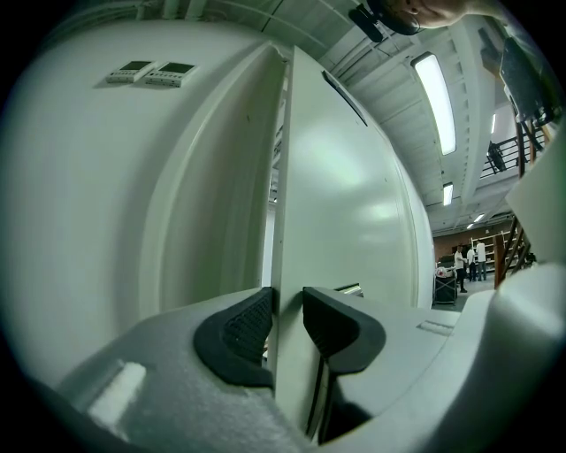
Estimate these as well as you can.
Prompt: In the actual world, the surface at x=318, y=153 is how far from the surface at x=191, y=154? Round it. Say it as you would aloud.
Response: Fifteen centimetres

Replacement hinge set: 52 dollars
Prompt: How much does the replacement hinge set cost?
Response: 52 dollars

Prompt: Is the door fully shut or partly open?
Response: The door is partly open.

Prompt: What is the direct line distance between the surface at x=303, y=111 and the white door near x=345, y=195? Round it. Say it as you would aloud.
Response: Thirteen centimetres

Prompt: Given the surface at x=305, y=155 and the white door near x=345, y=195, return the one farther from the camera.
Response: The white door near x=345, y=195

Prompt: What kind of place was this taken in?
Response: A large indoor workspace

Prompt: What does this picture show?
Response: A gripper with two black fingers is at the edge of a white door, with a large indoor space and a few people in the background.

